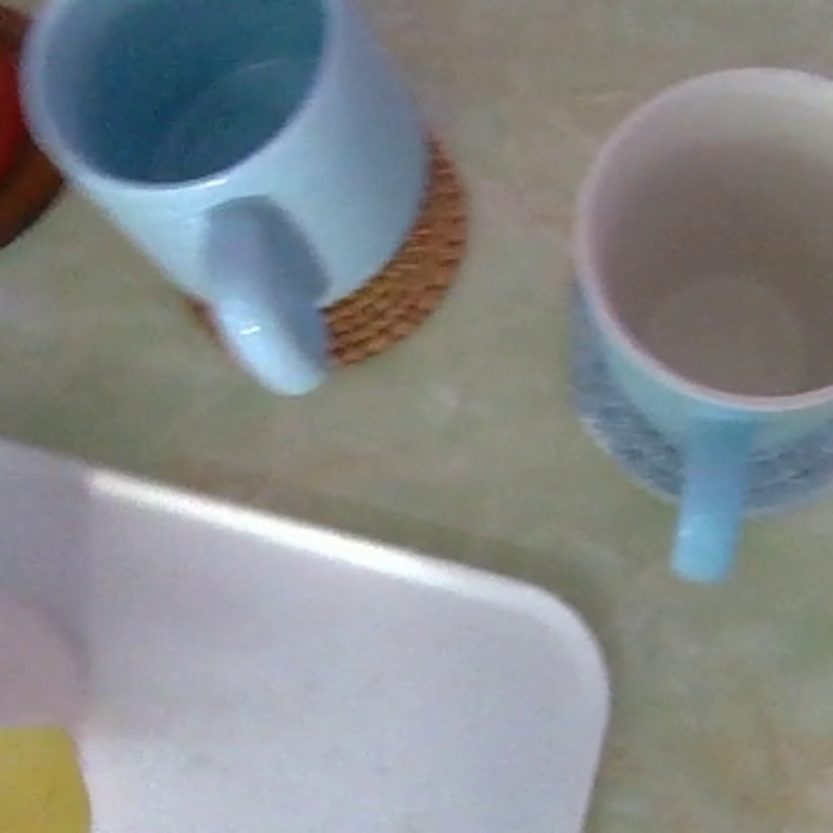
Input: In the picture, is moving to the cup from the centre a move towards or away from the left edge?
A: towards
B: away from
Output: B: away from
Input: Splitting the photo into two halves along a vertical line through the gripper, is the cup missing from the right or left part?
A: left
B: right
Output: A: left
